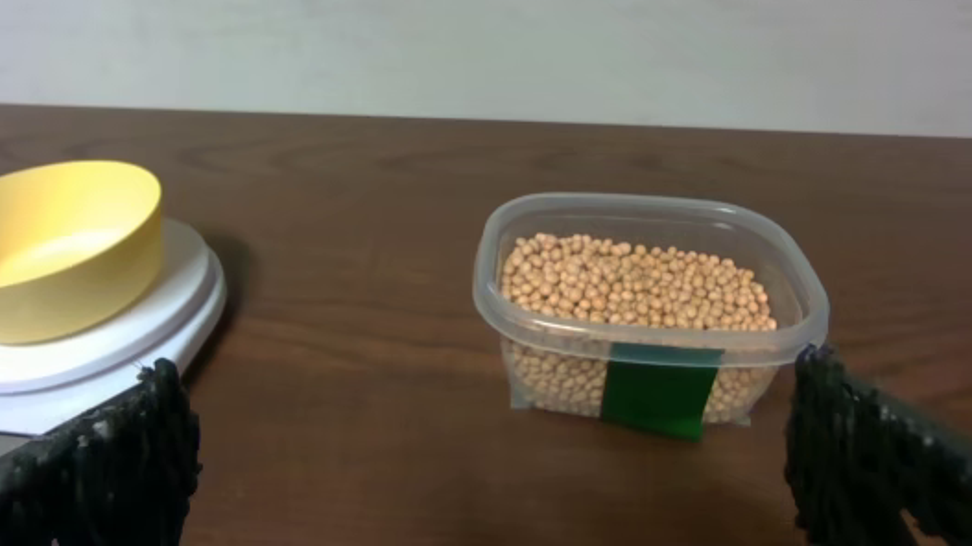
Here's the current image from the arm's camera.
Q1. Does a rightward nudge carry the pale yellow bowl at x=28, y=257 away from the centre or toward the centre of the image?
A1. toward the centre

Q2. Would turning the camera right reduce the error in centring the pale yellow bowl at x=28, y=257?
A2. no

